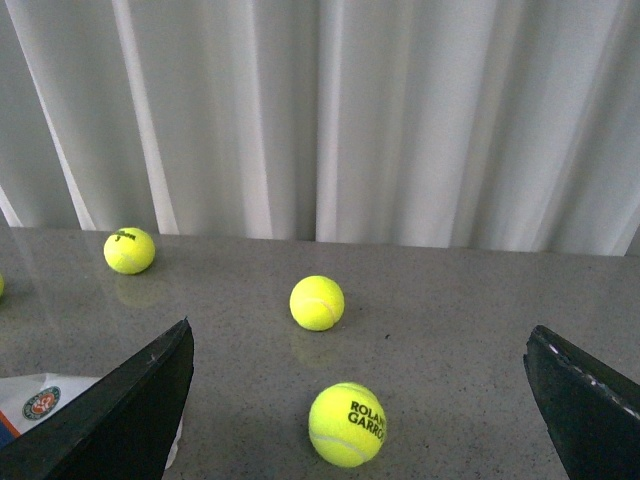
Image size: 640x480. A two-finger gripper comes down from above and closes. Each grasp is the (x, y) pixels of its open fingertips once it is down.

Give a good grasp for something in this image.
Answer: [[102, 261], [155, 241]]

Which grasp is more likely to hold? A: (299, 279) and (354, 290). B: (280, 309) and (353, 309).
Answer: B

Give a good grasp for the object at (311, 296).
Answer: [[285, 295], [351, 316]]

